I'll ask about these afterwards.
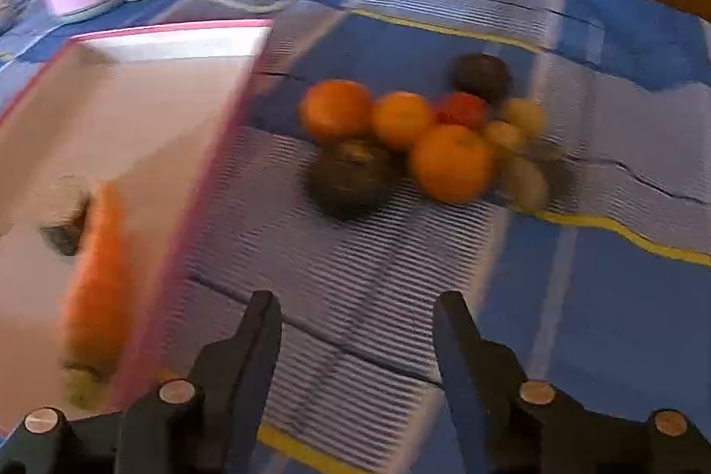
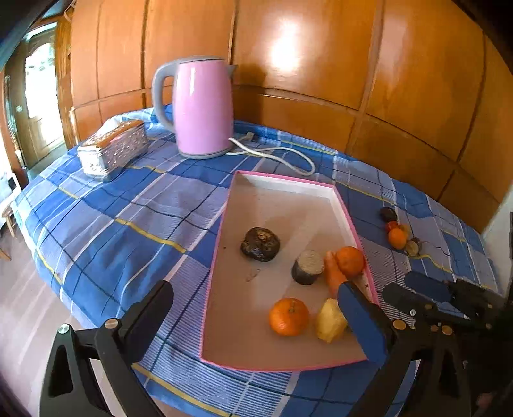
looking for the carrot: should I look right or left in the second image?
Right.
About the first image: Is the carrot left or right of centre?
Left.
